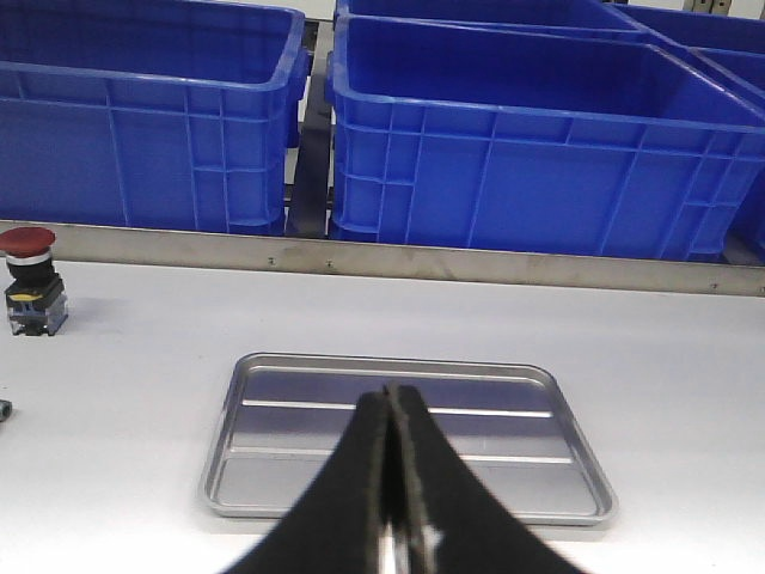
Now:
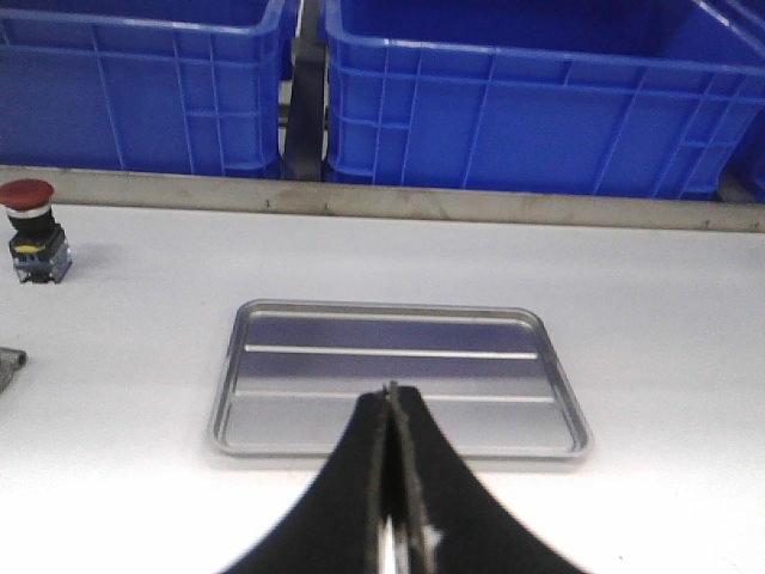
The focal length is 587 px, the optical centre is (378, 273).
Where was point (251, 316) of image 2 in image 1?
[250, 370]
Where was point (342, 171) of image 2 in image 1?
[347, 229]
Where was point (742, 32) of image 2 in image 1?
[738, 97]
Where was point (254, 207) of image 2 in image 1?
[257, 264]
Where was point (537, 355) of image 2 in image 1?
[551, 414]
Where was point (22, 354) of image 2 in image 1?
[7, 405]
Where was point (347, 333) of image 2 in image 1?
[350, 388]
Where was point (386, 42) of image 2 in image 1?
[392, 99]
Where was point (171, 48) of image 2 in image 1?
[181, 103]
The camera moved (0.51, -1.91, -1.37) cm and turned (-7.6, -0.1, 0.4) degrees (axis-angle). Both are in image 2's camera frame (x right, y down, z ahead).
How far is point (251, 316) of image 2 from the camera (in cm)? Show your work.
Same point in image 1: (250, 370)
Lens distortion: small
Corrected for the turn = (250, 370) rotated by (7.6, 0.1, -0.4) degrees = (253, 292)
Shift in y = 292 - 316 = -24 px
Pixels from centre = 292 - 273 = 19 px
Depth = (focal length * move down - pixels from centre * move ahead) / shift = (587 * (-1.91) - 19 * (-1.37)) / (-24) = (-1121.17 - (-26.03)) / (-24) = -1095.14 / (-24) = 45.6 cm
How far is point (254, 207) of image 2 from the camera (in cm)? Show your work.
Same point in image 1: (257, 264)
Lens distortion: small
Corrected for the turn = (257, 264) rotated by (7.6, 0.1, -0.4) degrees = (256, 186)
Shift in y = 186 - 207 = -21 px
Pixels from centre = 186 - 273 = -87 px
Depth = (focal length * move down - pixels from centre * move ahead) / shift = (587 * (-1.91) - (-87) * (-1.37)) / (-21) = (-1121.17 - 119.19) / (-21) = -1240.36 / (-21) = 59.1 cm
